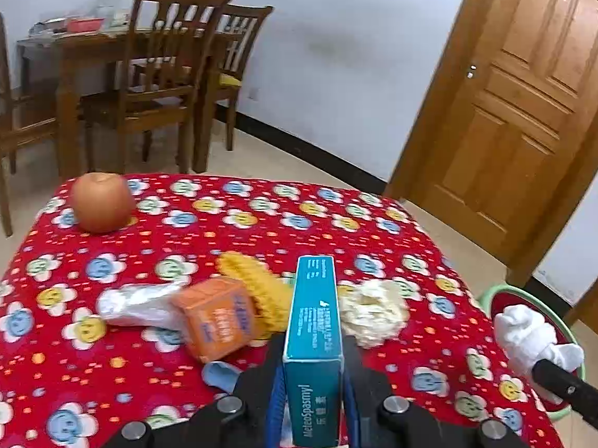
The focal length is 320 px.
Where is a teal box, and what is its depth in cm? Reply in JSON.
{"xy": [314, 362], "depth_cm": 9.2}
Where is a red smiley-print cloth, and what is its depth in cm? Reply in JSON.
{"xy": [53, 381], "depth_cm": 16.3}
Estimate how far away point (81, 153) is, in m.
1.179
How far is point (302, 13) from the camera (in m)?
1.542
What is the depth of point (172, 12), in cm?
77.4
